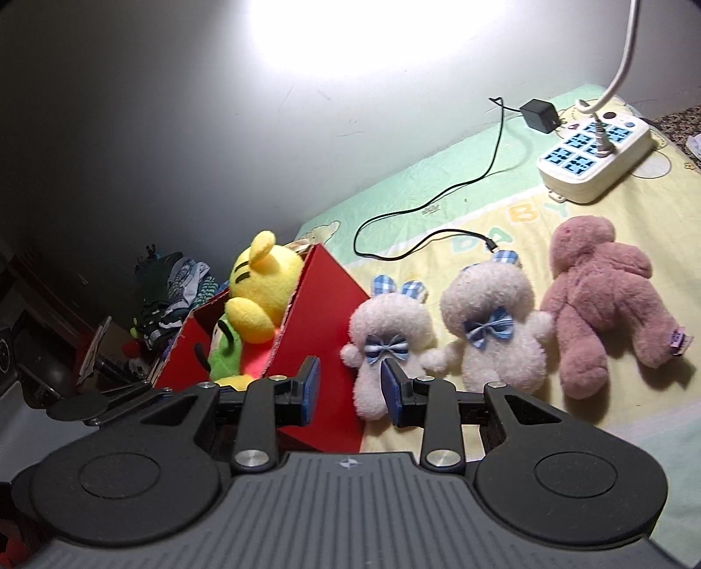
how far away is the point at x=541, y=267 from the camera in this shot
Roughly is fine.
Roughly 29 cm.
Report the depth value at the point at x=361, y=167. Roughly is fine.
Roughly 69 cm.
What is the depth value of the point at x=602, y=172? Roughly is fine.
Roughly 27 cm.
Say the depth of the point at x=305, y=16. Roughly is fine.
Roughly 46 cm.
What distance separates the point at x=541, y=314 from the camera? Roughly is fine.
Roughly 22 cm.
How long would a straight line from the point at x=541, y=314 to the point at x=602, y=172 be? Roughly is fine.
Roughly 20 cm.
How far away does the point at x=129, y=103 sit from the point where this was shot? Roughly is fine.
Roughly 63 cm.
